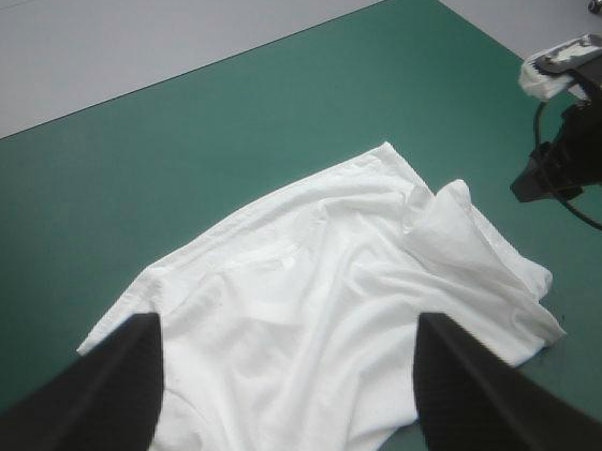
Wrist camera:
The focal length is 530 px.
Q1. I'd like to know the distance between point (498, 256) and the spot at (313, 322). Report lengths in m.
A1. 0.226

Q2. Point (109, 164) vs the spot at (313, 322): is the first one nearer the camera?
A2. No.

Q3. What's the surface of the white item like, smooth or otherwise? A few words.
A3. wrinkled, with soft folds

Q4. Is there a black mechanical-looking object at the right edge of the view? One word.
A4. Yes

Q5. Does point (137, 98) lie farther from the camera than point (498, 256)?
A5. Yes.

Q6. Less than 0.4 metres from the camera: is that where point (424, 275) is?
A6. No.

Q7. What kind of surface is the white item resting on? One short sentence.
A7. It's on a flat, dark green surface.

